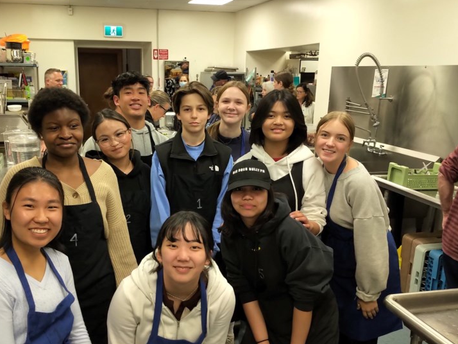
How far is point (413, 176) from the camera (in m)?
2.891
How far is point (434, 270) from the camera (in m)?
2.631
